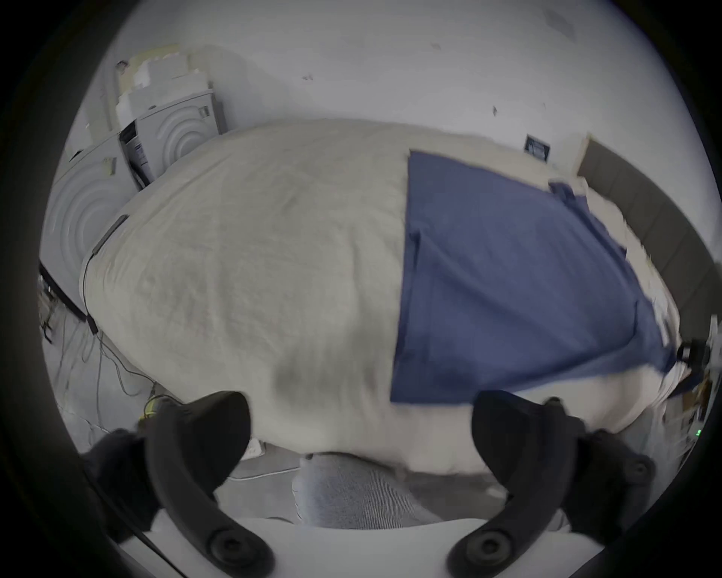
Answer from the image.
I'd like the distance from the camera to the surface at (295, 251). Report lengths in inches. Tell me briefly. Answer: Roughly 9.1 inches.
Tell me whether the surface at (294, 143) is closer to the camera than the surface at (175, 329). Return a boolean. Answer: false
Which is closer: the surface at (247, 192), the surface at (533, 171)? Tell me briefly. Answer: Going with the surface at (247, 192).
What's the camera's distance to the surface at (210, 321)? Report lengths in inches. Answer in a sentence. Answer: Its depth is about 6.9 inches.
Quick one: depth of the surface at (422, 386)? Report lengths in inches. Tell me briefly. Answer: 5.9 inches from the camera.
what's the real distance the surface at (294, 143) to the surface at (533, 171)
Report lengths in inches. Answer in a sentence. Answer: They're about 32.5 inches apart.
